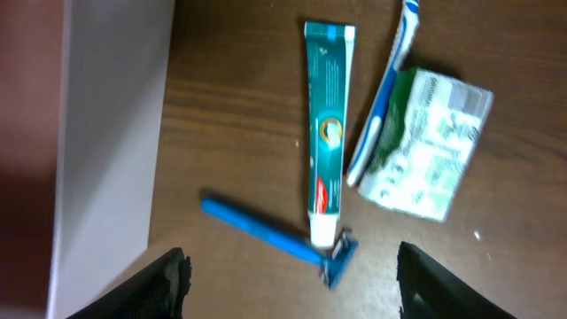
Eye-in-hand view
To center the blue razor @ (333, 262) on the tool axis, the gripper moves 38 mm right and 83 mm down.
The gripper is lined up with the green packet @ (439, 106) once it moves 93 mm right and 29 mm up.
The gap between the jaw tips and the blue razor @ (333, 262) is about 125 mm.
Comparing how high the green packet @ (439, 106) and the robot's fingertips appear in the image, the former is higher.
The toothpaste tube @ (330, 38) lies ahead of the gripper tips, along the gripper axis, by 130 mm.
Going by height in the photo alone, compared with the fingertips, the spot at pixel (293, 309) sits lower.
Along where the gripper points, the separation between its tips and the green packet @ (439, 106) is 94 mm.
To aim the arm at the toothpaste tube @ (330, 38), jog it 31 mm right and 65 mm up.
